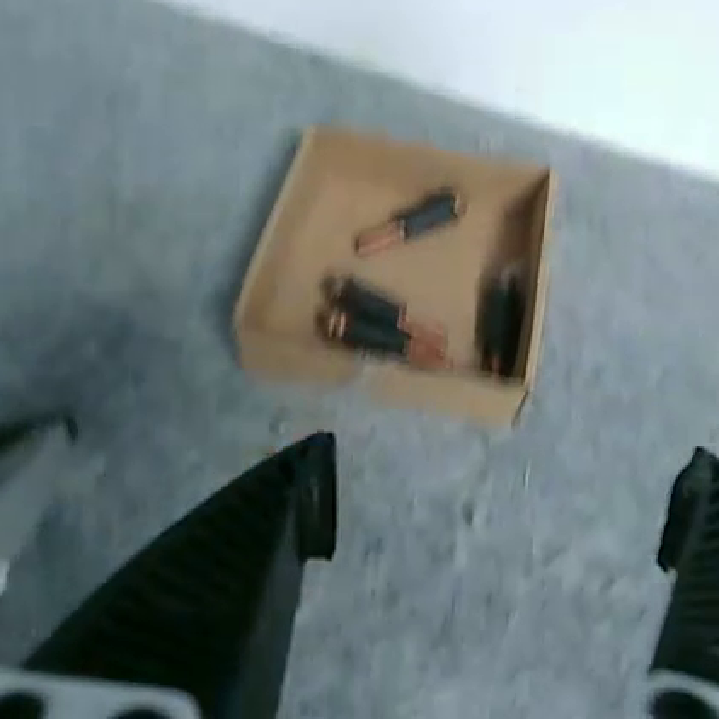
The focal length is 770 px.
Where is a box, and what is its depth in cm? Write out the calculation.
Pixel: (379, 367)
Edge pixels: (257, 241), (546, 302)
Size in the image = √((546 - 257)² + (302 - 241)²) = 295 px
Actual size ≈ 15.7 cm
Depth = focal length × actual size / size in the image = 770 × 15.7 / 295 = 41.0 cm
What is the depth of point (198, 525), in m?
0.100
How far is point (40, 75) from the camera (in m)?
0.527
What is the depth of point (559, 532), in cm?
37.8
